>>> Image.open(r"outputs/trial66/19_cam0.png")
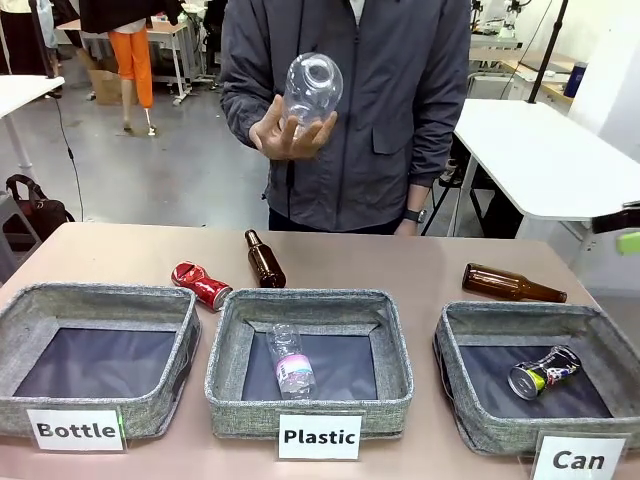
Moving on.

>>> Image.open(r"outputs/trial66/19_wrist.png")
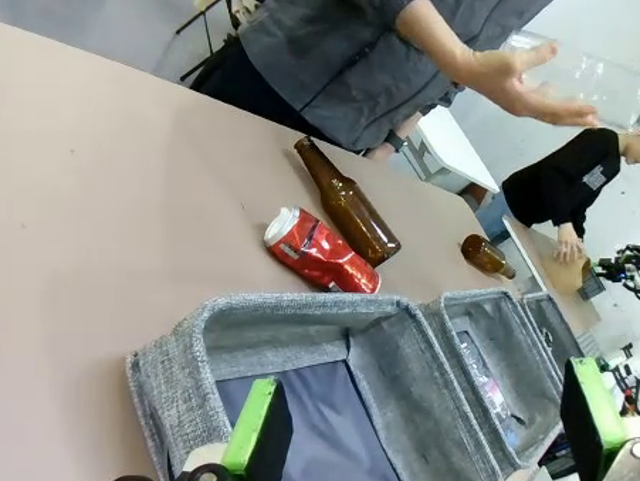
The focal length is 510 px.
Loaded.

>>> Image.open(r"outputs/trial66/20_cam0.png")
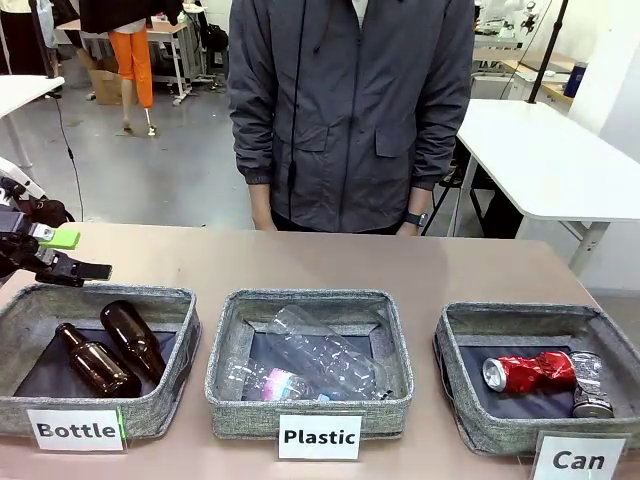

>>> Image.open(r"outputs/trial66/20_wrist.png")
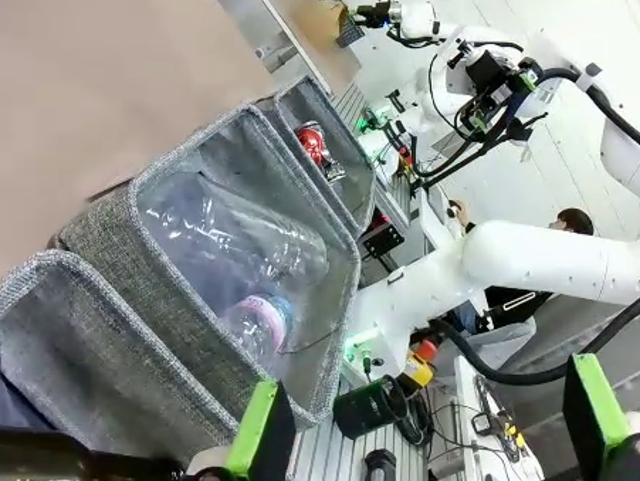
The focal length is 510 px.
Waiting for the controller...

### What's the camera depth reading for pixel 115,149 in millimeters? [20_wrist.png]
roughly 447 mm

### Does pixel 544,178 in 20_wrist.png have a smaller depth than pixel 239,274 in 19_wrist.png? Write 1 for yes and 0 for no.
0

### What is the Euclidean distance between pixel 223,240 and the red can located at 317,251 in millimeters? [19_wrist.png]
roughly 96 mm

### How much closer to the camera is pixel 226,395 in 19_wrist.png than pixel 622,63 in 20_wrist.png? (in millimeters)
2724 mm

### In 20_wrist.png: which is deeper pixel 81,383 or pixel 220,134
pixel 220,134

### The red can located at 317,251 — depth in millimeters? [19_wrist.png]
roughly 511 mm

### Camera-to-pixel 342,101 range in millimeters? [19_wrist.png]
roughly 790 mm

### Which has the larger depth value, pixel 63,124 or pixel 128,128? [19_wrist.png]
pixel 128,128

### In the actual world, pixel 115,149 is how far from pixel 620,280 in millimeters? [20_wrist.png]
roughly 689 mm

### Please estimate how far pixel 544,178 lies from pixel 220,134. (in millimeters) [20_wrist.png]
roughly 3371 mm

